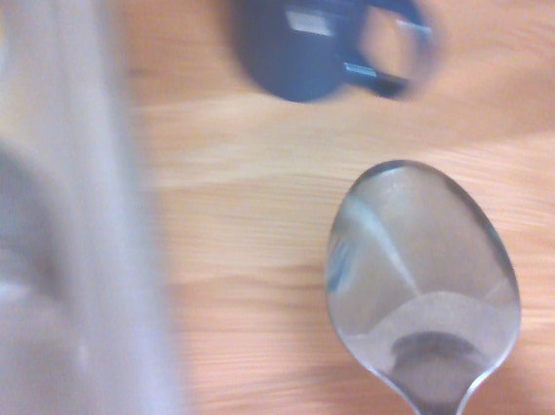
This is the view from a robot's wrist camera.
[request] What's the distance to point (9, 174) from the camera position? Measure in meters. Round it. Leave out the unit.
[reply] 0.30
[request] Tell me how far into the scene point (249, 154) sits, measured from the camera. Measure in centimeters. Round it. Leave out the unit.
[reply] 32
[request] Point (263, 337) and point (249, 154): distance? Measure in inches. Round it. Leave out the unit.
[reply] 4
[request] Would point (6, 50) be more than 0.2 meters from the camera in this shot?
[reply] yes
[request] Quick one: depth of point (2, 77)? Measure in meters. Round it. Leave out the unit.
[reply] 0.32
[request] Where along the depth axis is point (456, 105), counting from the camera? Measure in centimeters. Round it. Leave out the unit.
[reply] 34
